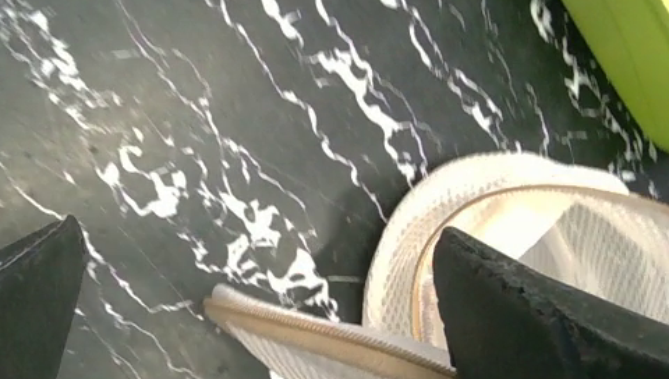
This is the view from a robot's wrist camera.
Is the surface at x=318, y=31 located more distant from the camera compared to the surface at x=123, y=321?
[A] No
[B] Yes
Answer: [B] Yes
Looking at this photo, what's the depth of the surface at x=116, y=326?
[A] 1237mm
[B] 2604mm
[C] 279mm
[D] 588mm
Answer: [C] 279mm
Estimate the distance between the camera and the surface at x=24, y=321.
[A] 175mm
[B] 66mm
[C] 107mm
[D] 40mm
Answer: [C] 107mm
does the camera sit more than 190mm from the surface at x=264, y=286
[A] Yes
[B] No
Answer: [A] Yes
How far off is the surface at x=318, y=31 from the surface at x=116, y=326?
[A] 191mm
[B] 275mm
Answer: [A] 191mm
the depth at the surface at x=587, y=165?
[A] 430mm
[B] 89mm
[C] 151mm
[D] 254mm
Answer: [A] 430mm
